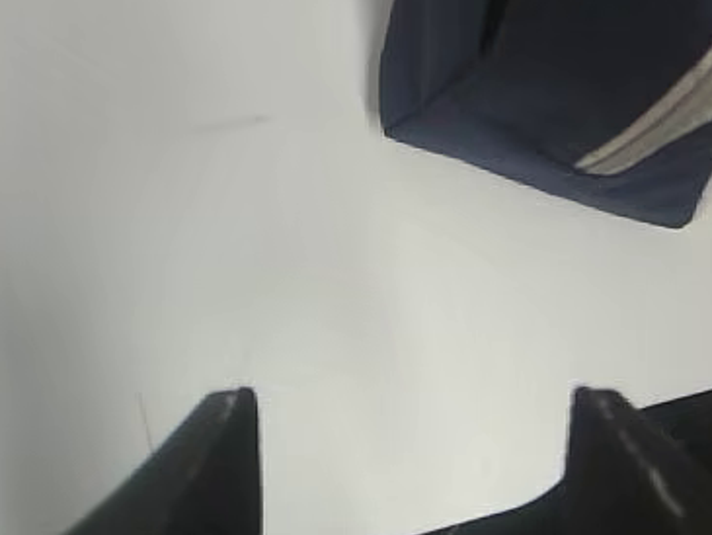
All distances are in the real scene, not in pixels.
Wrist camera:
Question: Please determine how far apart pixel column 607, row 219 and pixel column 502, row 215 are. No need to be exact.
Answer: 5 cm.

Question: Pixel column 328, row 424 — depth? No need to be exact.
Answer: 41 cm.

Question: Estimate how far from the lens pixel column 502, row 215 is. No need to be exact.
Answer: 41 cm.

Question: Pixel column 328, row 424 from pixel column 685, row 246, distance? No need to be exact.
Answer: 17 cm.

Question: For this image, determine the depth of pixel column 164, row 485. No need to be exact.
Answer: 9 cm.

Question: Would pixel column 685, row 246 be more than 20 cm from the camera in this shot?
Answer: Yes.

Question: I need the actual distance from pixel column 404, row 502 to pixel column 164, row 485, not the on-screen one. No need to be exact.
Answer: 32 cm.

